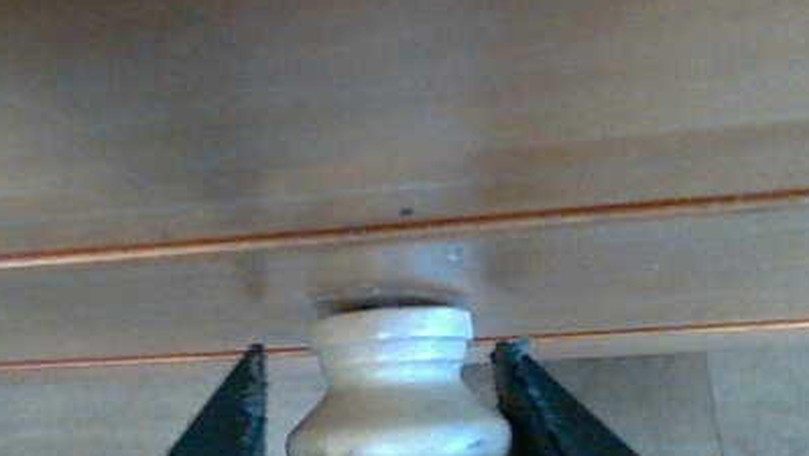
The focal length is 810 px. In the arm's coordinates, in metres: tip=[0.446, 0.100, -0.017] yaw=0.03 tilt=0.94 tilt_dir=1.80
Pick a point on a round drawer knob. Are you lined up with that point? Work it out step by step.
Round drawer knob: at (395, 412)
Going straight down, the gripper lands at: (365, 365)
Offset right in the picture ~ 0.005 m
Offset up in the picture ~ -0.007 m
Picture right, in the arm's axes = (cos(yaw), sin(yaw)) = (cos(0.03), sin(0.03)) = (1.000, 0.030)
Picture up, in the arm's axes = (-sin(yaw), cos(yaw)) = (-0.030, 1.000)
Move = offset right * picture right + offset up * picture up = 0.005 * (1.000, 0.030) + (-0.007) * (-0.030, 1.000) = (0.005, -0.007) m
Target = tip + move = (0.446, 0.100) + (0.005, -0.007) = (0.451, 0.093) m
Distance to move = sqrt(0.005**2 + (-0.007)**2) = 0.009 m
Lined up (within 0.02 m)? 0.009 < 0.02, so yes
